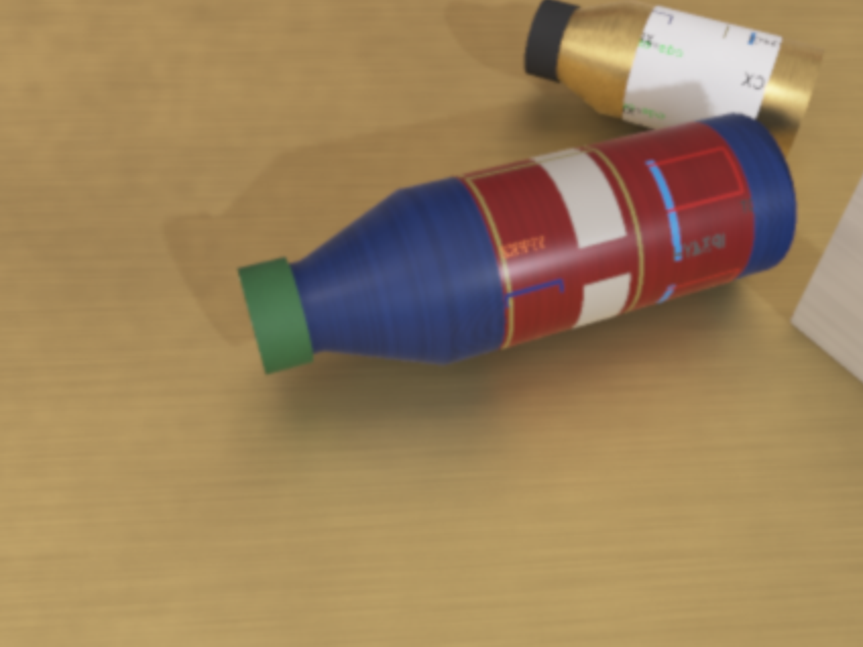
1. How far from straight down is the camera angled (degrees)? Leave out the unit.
38
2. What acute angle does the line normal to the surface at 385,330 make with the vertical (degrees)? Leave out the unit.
77
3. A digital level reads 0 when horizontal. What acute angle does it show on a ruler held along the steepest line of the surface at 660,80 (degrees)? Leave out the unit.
66
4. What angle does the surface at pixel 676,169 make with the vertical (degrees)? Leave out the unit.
76
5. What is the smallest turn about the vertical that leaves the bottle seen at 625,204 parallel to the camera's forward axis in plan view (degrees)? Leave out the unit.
71
